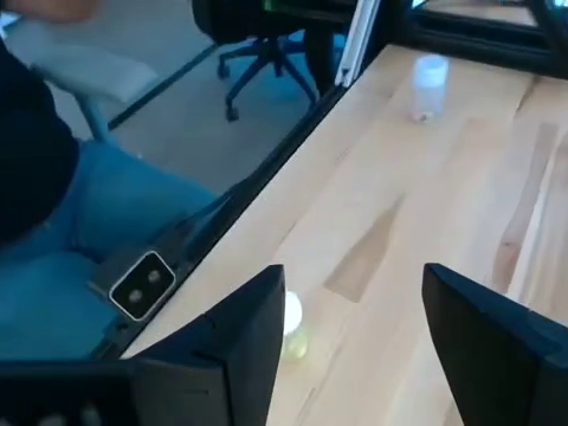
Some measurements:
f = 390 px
Input: How far away does the white-capped bottle at (x=430, y=69) sit from the point where this was shot, in centimeters?
Output: 36 centimetres, roughly.
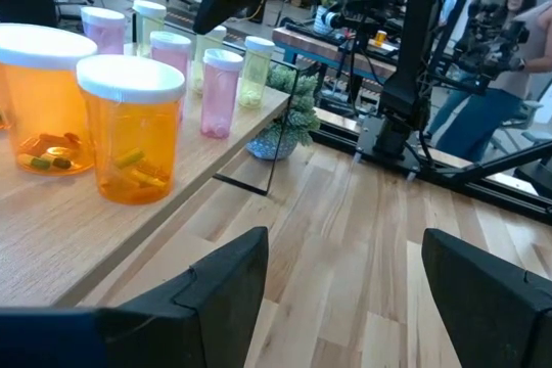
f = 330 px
Input: How far away does the medicine bottle at (x=39, y=51) sit from the point where this was shot, in centimeters?
Output: 15 centimetres, roughly.
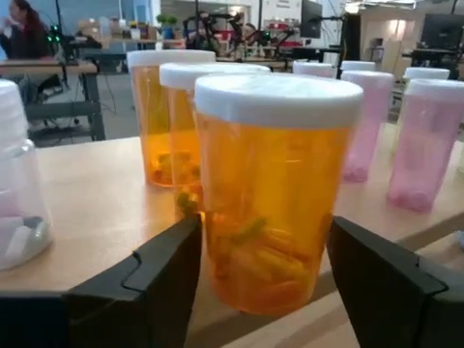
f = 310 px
Input: How far away does the white cap at (x=279, y=101) sit from the point where this was shot, in centimeters?
Output: 7 centimetres, roughly.
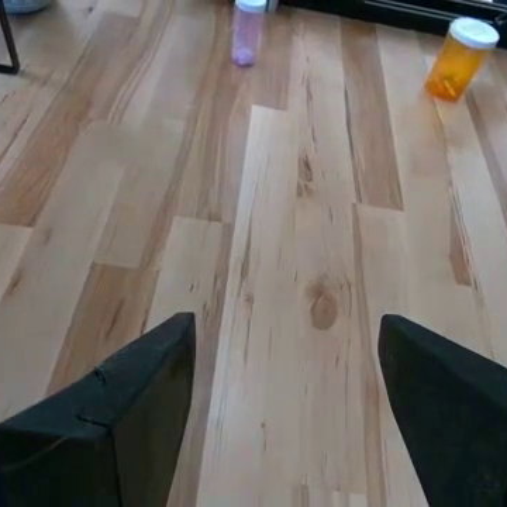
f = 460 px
Input: How far away does the orange bottle sit from the point where this was shot, in centimeters?
Output: 43 centimetres, roughly.
